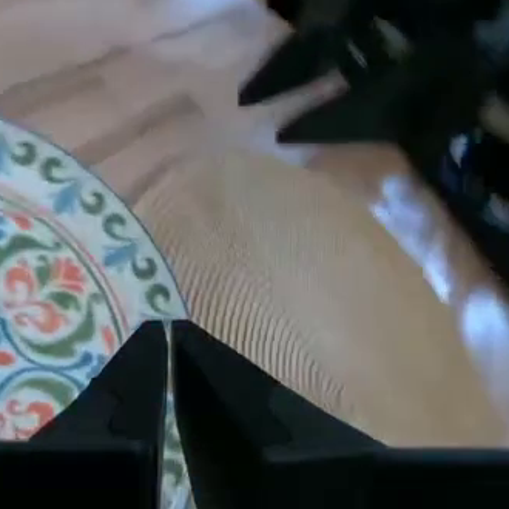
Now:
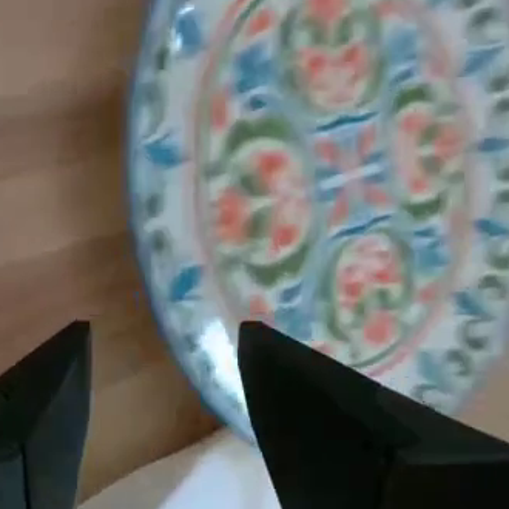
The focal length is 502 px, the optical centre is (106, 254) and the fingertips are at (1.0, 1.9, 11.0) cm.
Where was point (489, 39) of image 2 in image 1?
[63, 179]
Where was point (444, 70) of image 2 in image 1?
[36, 215]
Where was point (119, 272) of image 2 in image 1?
out of view
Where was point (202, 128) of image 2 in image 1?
out of view
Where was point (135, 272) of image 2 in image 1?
out of view
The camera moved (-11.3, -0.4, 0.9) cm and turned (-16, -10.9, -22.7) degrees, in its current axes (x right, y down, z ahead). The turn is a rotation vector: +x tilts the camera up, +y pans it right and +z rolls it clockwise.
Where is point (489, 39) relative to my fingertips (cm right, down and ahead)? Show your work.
In image 1: (63, 179)
Lens distortion: small
Corrected for the turn = (63, 179) rotated by (16, 10.9, 22.7) degrees = (222, 35)
Shift in x = 222 - 489 = -267 px
Pixels from centre = 222 - 106 = 116 px
Depth = (focal length × move right - pixels from centre × move ahead) / shift = (502 × (-11.3) - 116 × 0.9) / (-267) = (-5672.6 - 104.4) / (-267) = -5777 / (-267) = 21.6 cm
Right of the camera ≈ 16.8 cm
Down from the camera ≈ -9.4 cm
Offset = (right, down, depth) - fingertips = (16.8, -9.4, 21.6) - (1.0, 1.9, 11.0) = (15.8, -11.3, 10.6) cm
Would the fingertips close on that exact spot? no
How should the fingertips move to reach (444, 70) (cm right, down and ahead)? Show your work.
In image 1: (36, 215)
Lens distortion: small
Corrected for the turn = (36, 215) rotated by (16, 10.9, 22.7) degrees = (179, 64)
Shift in x = 179 - 444 = -265 px
Pixels from centre = 179 - 106 = 73 px
Depth = (focal length × move right - pixels from centre × move ahead) / shift = (502 × (-11.3) - 73 × 0.9) / (-265) = (-5672.6 - 65.7) / (-265) = -5738.3 / (-265) = 21.7 cm
Right of the camera ≈ 14.9 cm
Down from the camera ≈ -8.1 cm
Offset = (right, down, depth) - fingertips = (14.9, -8.1, 21.7) - (1.0, 1.9, 11.0) = (13.9, -10.0, 10.7) cm
Would the fingertips close on that exact spot? no
